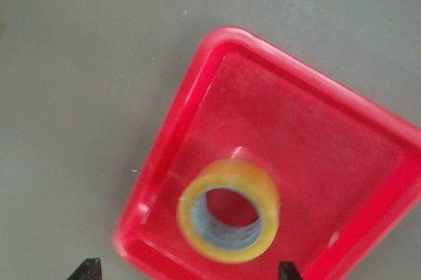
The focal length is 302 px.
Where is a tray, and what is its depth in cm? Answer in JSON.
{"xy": [335, 150], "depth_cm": 32.3}
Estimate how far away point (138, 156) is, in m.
0.391
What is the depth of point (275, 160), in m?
0.345
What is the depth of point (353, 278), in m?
0.367
